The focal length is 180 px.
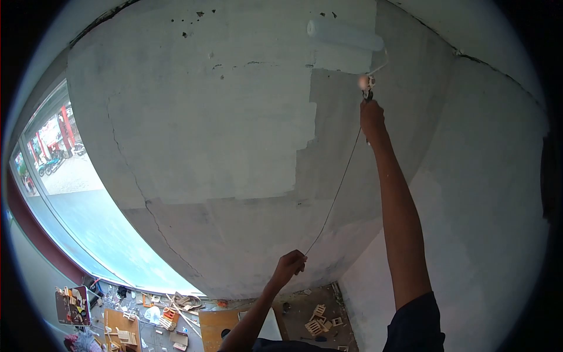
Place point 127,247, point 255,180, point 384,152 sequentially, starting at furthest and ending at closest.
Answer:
point 127,247, point 255,180, point 384,152

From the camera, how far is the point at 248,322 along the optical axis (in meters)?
0.356

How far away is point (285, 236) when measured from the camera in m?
0.968

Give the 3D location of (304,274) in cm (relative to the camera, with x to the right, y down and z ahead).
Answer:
(23.2, 93.4, 152.9)

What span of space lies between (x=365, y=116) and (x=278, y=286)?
498mm

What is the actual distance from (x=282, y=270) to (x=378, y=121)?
46.3cm

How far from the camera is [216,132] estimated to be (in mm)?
514

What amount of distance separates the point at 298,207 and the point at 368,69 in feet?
2.131

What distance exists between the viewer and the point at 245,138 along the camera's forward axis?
0.549 m

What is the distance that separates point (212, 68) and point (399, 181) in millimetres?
524

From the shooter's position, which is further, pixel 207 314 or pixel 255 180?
pixel 207 314

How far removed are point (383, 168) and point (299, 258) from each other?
0.343 m

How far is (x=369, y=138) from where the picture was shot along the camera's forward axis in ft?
1.193

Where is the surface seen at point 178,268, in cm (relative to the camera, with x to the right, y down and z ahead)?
(-79.3, 71.3, 109.7)

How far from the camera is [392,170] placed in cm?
31.3

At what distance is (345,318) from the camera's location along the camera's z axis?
1.718 meters

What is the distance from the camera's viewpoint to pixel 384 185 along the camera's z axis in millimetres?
319

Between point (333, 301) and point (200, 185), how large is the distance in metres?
2.280

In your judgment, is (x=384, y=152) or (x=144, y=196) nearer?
(x=384, y=152)

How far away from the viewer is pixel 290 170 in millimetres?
683

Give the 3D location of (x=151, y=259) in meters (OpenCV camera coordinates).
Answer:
(-1.098, 0.697, 1.109)

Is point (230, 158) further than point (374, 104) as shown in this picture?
Yes

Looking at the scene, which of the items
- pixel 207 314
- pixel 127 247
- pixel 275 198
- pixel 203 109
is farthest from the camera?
pixel 207 314
